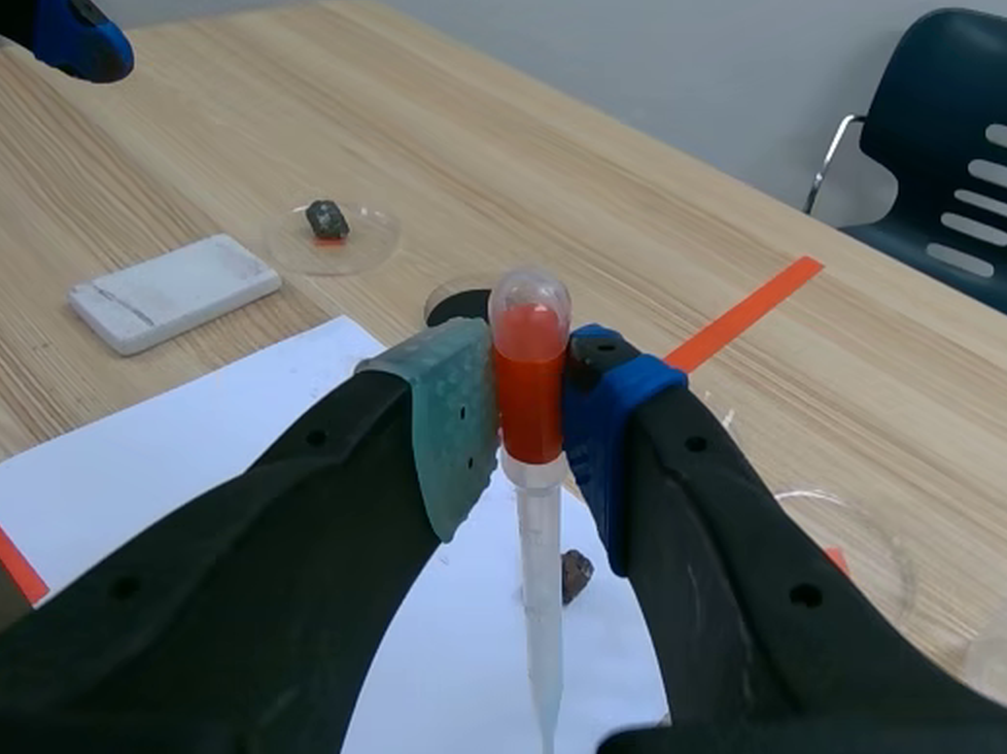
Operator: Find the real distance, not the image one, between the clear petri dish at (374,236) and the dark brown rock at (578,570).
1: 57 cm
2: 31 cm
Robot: 2
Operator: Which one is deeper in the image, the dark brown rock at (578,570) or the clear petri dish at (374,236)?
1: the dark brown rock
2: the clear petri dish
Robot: 2
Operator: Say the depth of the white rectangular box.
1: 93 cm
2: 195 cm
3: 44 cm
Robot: 3
